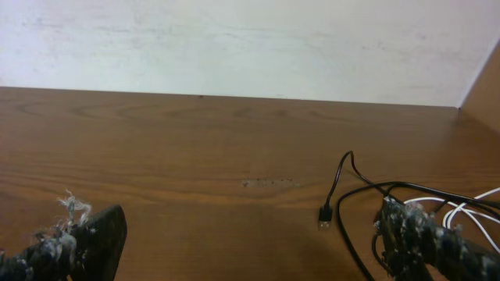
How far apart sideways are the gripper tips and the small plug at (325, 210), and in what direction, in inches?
Right 3.8 in.
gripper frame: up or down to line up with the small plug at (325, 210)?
Down.
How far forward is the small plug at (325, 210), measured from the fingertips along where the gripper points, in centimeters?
18.4 cm.
